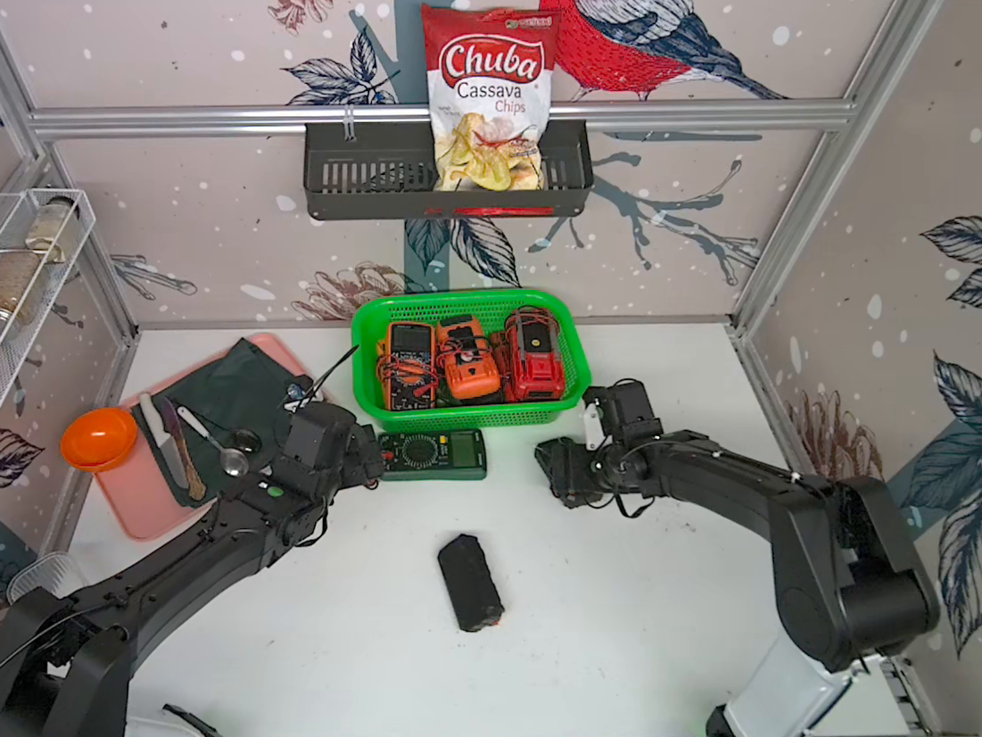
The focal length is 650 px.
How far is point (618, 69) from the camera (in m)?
0.932
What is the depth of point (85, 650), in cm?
42.4
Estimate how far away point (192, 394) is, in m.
1.126
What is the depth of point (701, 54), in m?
0.916
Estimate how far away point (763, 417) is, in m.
1.098
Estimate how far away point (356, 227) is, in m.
1.136
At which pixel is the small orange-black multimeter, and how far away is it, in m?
(407, 353), 1.061 m
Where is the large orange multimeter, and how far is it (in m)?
(470, 368), 1.043 m
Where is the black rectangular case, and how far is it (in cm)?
(476, 600), 87.0 cm
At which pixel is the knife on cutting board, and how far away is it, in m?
(162, 417), 1.090 m
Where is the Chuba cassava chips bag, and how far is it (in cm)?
(491, 69), 82.8 cm
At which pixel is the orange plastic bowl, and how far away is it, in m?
(100, 438), 1.033 m
